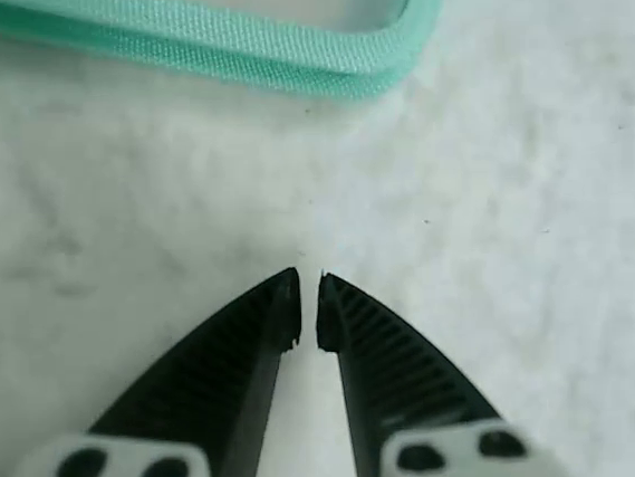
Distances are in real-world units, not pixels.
The point at <45, 417> and the point at <373, 130>: distance? A rough figure will do. 138 millimetres
Does the point at <468, 61> lie farther from the camera than the point at <438, 450>? (Y/N) Y
At what distance from the camera does the point at <547, 85> appear? A rough figure will do. 180 millimetres
